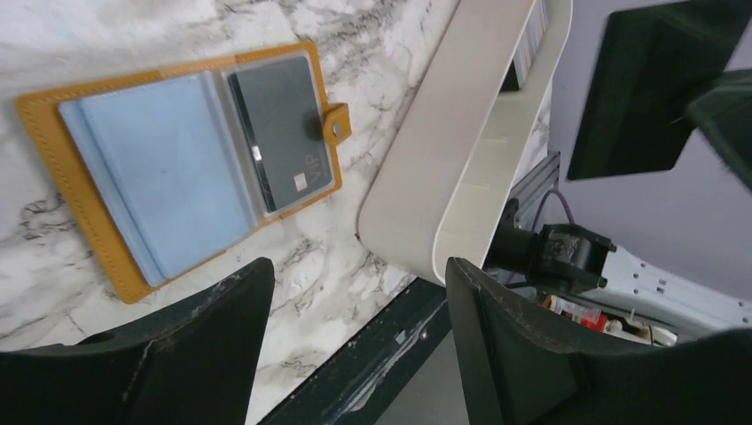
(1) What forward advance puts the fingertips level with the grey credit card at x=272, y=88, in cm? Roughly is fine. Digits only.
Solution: 12
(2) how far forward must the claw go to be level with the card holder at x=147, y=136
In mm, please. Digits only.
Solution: 63
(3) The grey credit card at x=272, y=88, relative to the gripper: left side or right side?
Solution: left
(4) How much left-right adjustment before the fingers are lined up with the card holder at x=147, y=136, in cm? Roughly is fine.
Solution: left 10
